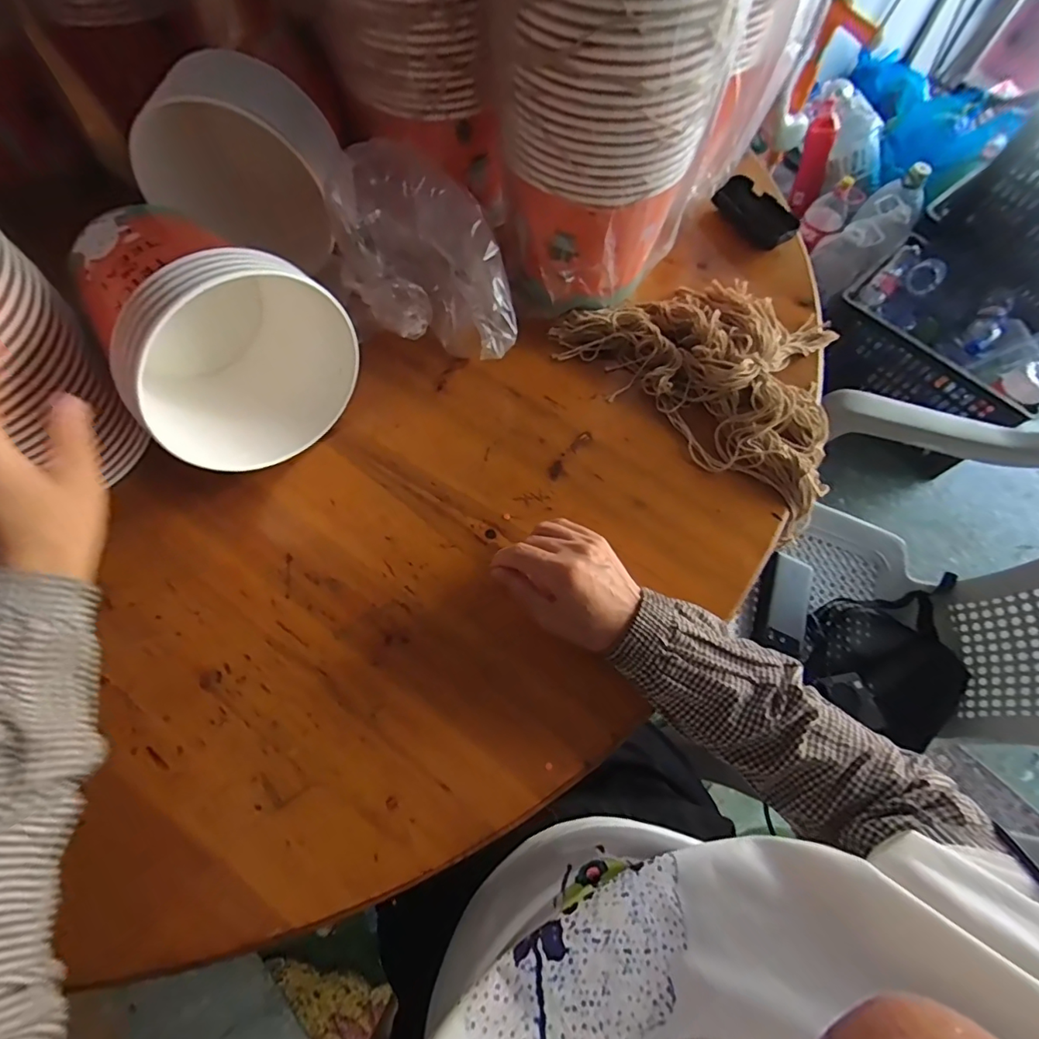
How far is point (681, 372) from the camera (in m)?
0.477
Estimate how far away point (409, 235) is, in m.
0.403
